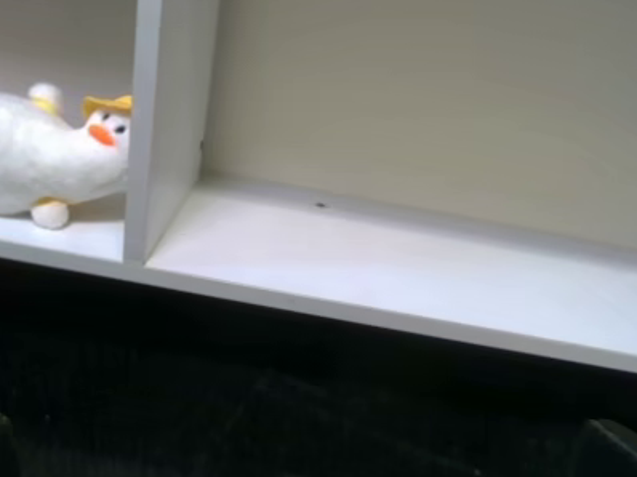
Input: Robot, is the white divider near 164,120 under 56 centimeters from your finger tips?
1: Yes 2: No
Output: 1
